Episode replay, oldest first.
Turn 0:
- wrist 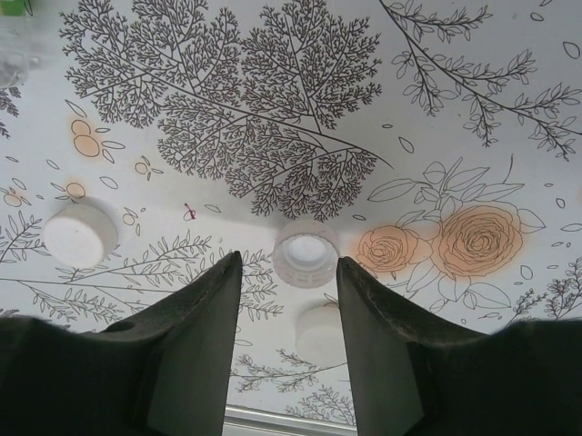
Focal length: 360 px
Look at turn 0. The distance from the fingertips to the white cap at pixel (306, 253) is 0.011 m.
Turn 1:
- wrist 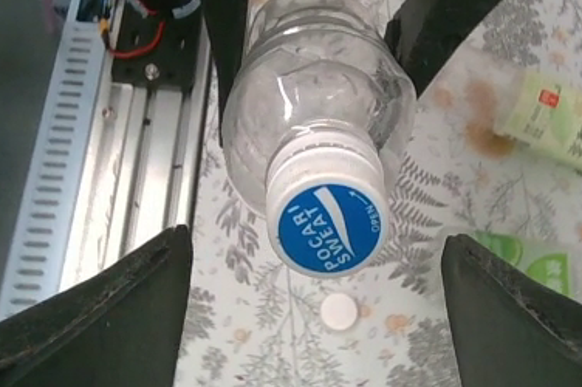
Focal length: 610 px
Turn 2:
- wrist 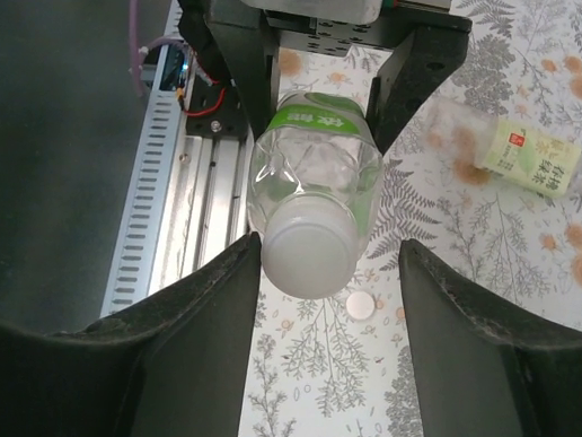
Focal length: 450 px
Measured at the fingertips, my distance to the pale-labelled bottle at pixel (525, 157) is 0.402 m.
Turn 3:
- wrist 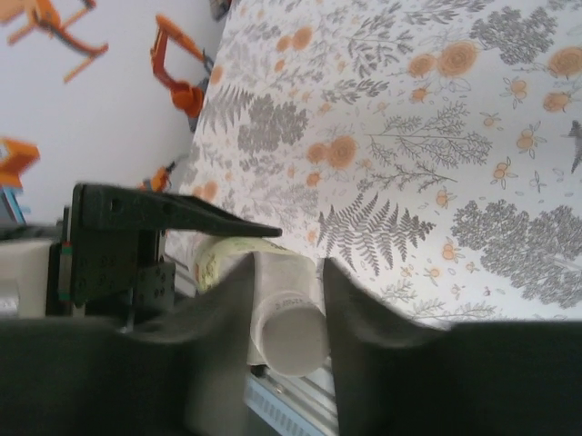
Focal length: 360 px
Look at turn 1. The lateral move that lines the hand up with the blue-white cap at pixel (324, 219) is 0.002 m to the right.
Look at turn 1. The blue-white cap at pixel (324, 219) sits 0.142 m from the camera.
